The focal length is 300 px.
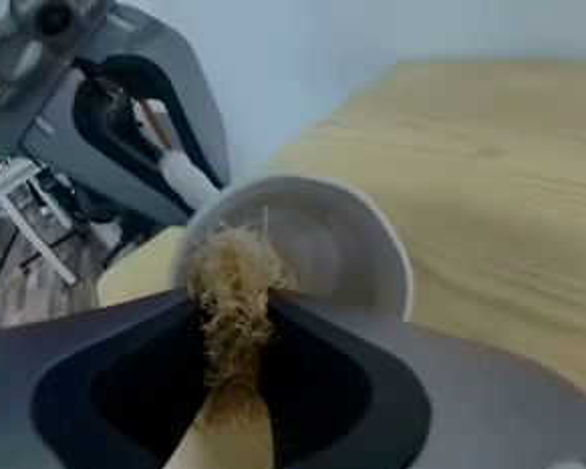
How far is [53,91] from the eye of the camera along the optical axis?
10.9cm

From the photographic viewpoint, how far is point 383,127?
0.37 m

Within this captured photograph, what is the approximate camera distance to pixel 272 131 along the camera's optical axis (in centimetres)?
97.1

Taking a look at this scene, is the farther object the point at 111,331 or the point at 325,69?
the point at 325,69

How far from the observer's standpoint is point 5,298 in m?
1.52

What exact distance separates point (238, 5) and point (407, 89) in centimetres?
53.6

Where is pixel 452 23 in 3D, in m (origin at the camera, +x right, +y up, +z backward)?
(0.273, 0.314, -0.391)

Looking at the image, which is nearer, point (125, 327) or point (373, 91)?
point (125, 327)

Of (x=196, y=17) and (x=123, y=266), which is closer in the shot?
(x=123, y=266)

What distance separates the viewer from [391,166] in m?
0.31

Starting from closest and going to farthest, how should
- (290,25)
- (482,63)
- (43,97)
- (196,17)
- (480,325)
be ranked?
(43,97), (480,325), (482,63), (290,25), (196,17)

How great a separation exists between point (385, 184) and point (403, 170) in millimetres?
26

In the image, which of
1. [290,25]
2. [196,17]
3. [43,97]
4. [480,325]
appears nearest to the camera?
[43,97]

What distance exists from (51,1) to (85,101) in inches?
2.22

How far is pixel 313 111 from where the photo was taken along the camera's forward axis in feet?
2.53

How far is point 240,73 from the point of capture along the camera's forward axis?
0.85 meters

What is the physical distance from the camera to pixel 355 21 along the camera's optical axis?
491 mm

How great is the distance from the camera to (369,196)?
0.967 ft

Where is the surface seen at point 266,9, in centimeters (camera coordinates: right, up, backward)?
(-4.7, 53.2, -59.0)

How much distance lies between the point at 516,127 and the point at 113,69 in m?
0.37

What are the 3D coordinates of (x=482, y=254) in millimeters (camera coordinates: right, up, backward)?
(136, -20, -215)

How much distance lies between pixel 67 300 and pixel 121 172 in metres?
1.71

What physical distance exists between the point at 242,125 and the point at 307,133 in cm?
73.7
